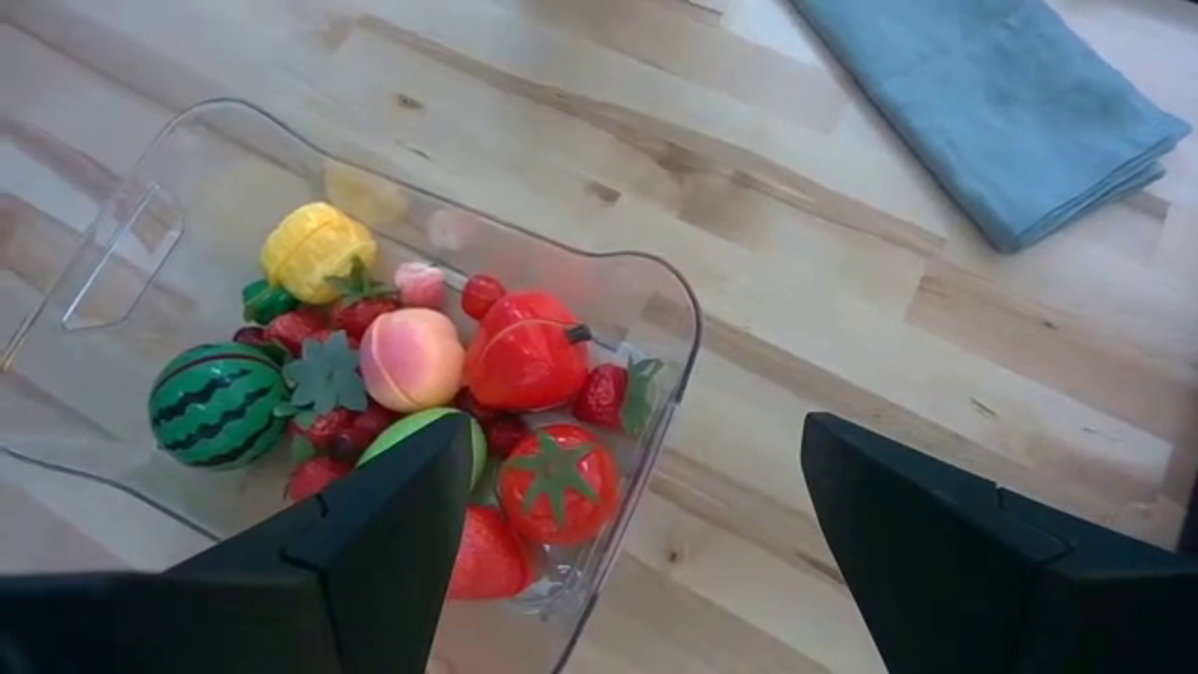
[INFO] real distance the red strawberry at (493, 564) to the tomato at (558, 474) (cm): 4.9
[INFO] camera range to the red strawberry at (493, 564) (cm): 26.8
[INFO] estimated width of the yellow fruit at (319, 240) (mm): 42
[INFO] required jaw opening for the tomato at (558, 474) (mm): 54
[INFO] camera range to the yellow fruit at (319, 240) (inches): 12.5
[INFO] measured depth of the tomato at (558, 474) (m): 0.269
